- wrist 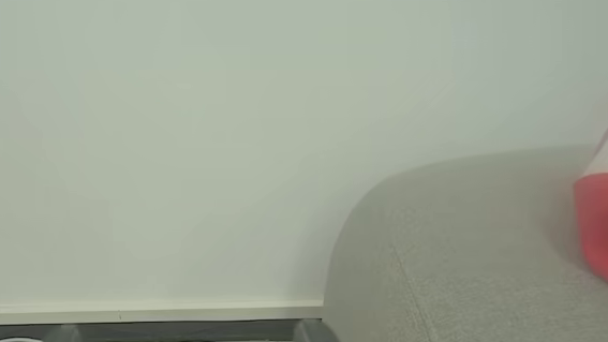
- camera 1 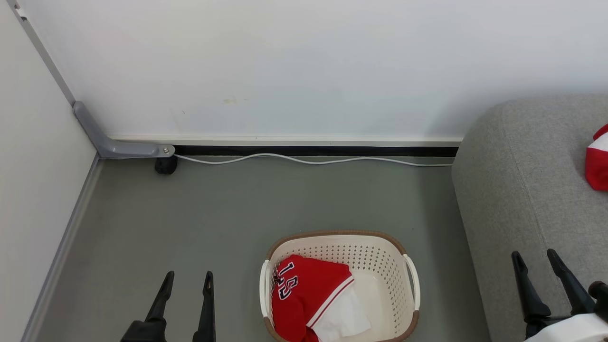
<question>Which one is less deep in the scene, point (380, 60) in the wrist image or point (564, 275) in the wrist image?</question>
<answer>point (564, 275) in the wrist image</answer>
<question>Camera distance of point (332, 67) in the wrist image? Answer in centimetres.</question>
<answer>64.8</answer>
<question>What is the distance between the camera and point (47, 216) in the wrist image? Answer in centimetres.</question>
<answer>69.8</answer>
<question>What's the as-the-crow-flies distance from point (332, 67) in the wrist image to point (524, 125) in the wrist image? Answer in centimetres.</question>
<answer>23.4</answer>
